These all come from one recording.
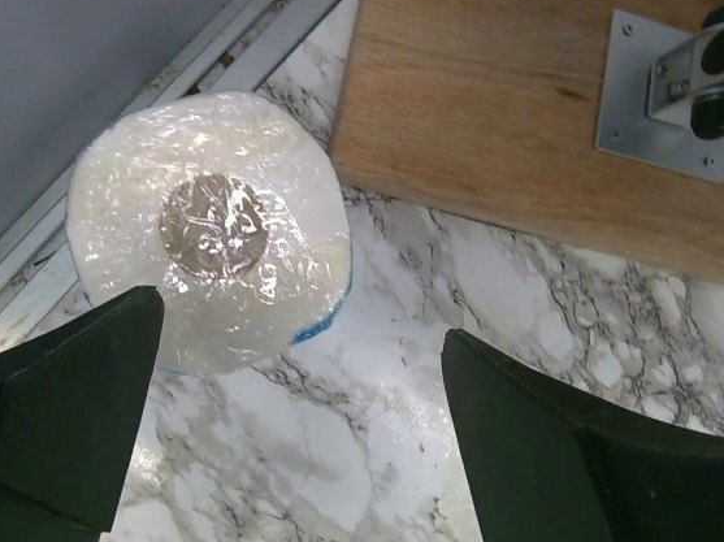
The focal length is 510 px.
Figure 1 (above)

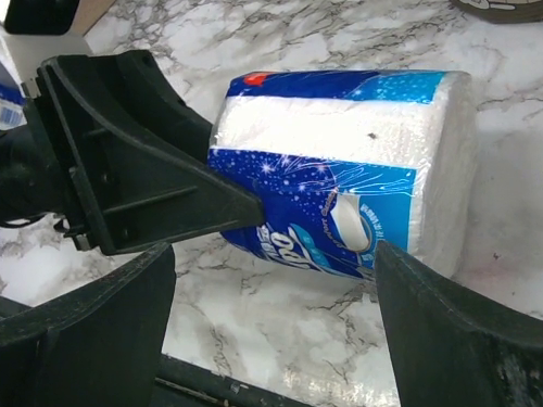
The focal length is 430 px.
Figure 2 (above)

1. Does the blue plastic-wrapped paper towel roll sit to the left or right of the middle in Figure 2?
right
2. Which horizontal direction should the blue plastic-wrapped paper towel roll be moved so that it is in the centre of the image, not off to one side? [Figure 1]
right
